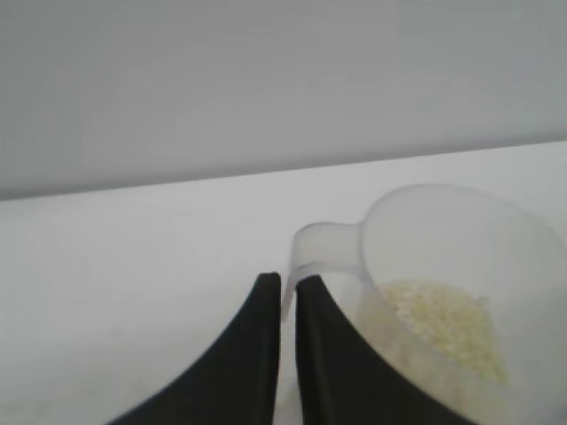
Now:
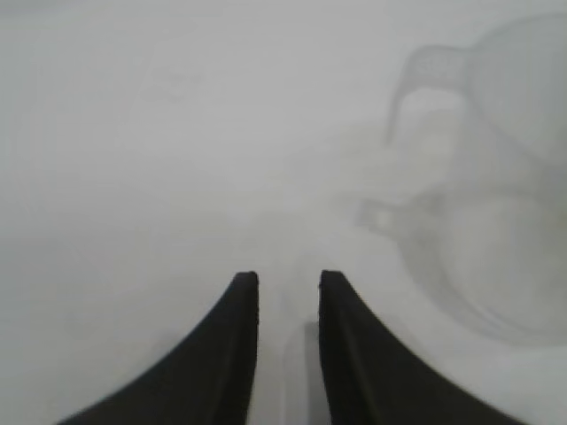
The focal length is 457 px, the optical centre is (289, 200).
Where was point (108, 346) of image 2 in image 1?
out of view
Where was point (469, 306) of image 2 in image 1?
out of view
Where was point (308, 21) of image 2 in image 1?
[186, 288]
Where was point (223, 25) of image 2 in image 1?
[73, 299]
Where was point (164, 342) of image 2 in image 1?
out of view
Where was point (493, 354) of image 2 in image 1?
out of view
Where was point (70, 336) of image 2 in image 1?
out of view
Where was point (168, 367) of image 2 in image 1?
on the gripper
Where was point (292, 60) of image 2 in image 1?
[166, 358]
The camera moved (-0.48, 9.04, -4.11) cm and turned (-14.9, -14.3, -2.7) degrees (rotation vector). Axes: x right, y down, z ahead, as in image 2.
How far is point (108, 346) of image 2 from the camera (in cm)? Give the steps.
In image 1: out of view, so can't triangulate
Depth ≈ 16.1 cm
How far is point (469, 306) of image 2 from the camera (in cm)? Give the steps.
In image 1: out of view, so can't triangulate
Depth ≈ 16.3 cm
